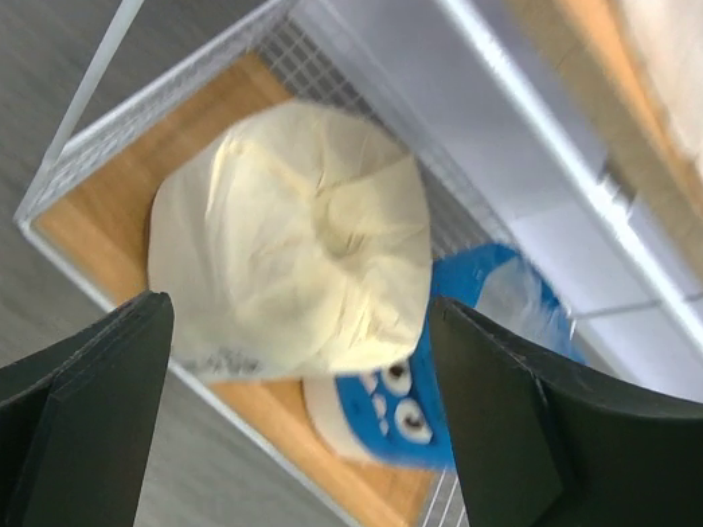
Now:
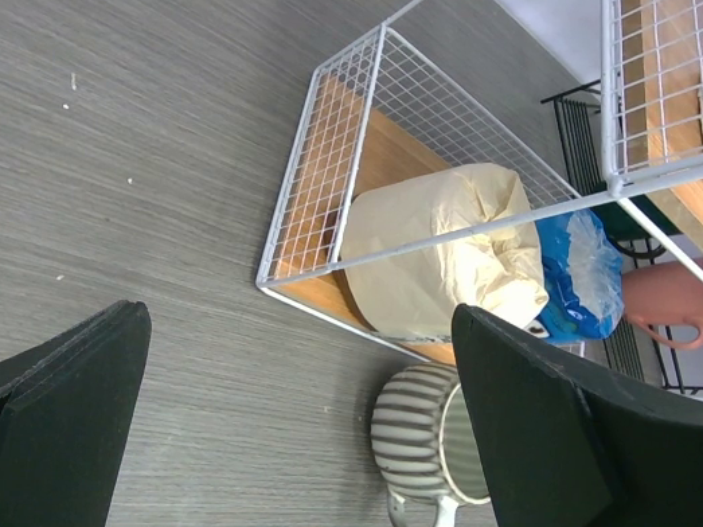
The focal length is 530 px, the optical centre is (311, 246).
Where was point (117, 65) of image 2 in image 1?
hidden
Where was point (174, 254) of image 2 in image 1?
out of view
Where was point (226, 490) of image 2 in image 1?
out of view
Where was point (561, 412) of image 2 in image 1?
on the gripper
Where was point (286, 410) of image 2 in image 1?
out of view
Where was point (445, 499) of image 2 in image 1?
out of view
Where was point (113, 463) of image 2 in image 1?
on the gripper
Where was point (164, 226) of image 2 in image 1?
out of view
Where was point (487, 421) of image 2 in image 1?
on the gripper
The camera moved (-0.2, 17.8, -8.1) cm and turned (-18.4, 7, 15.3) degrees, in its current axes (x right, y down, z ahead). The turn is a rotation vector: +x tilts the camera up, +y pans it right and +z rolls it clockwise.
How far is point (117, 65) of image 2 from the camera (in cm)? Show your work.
Same point in image 1: hidden, so can't triangulate
Depth by eye ≈ 33.5 cm
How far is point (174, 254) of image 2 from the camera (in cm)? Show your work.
Same point in image 1: out of view, so can't triangulate
Depth by eye ≈ 33.5 cm
